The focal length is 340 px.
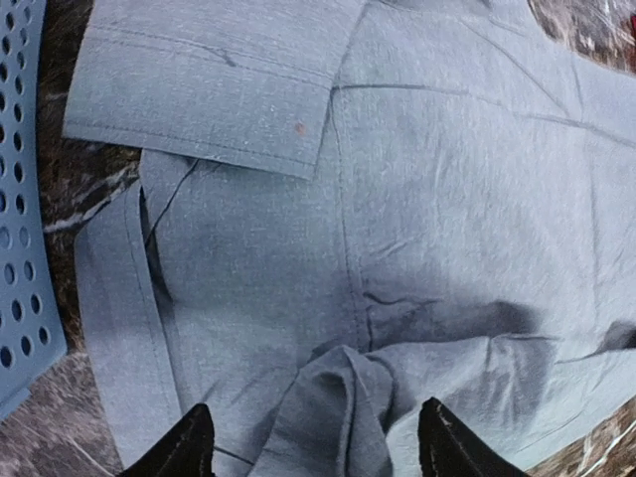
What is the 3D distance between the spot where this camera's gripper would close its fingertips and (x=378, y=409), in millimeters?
19

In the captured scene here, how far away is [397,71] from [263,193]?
94 millimetres

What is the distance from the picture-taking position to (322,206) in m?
0.15

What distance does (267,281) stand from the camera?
0.482 ft

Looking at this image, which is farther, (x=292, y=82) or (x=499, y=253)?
(x=499, y=253)

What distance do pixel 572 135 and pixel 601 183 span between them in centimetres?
4.9

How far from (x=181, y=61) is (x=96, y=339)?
12.7 centimetres

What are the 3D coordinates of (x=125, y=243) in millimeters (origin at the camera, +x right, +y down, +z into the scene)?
(-76, 2, 127)

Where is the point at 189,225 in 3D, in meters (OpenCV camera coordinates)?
(-0.050, -0.006, 0.136)

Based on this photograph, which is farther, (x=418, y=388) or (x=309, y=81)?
(x=309, y=81)

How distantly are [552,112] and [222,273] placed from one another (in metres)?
0.23

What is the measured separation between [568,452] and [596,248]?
0.19m

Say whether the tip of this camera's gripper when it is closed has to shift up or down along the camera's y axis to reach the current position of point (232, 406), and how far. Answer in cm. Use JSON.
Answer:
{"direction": "down", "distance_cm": 2.5}

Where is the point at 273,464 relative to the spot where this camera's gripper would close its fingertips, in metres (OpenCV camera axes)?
(-0.019, 0.049, 0.040)

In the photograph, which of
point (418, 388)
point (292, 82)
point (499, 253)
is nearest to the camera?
point (418, 388)

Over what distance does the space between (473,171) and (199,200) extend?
0.14 metres

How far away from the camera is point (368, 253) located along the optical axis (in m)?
0.16

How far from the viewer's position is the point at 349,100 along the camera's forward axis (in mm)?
154

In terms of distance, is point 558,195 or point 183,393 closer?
point 183,393

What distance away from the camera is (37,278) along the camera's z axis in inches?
4.75

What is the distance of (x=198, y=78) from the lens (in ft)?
0.42

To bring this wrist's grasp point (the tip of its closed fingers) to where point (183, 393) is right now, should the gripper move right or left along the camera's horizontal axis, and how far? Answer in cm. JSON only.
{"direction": "left", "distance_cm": 6.1}

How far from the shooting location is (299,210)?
5.90 inches

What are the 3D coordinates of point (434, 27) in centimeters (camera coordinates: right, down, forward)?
(7.5, -12.7, 16.8)

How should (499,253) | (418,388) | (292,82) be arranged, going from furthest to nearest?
(499,253) → (292,82) → (418,388)

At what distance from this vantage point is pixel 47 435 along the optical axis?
134mm

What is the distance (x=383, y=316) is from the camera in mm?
159
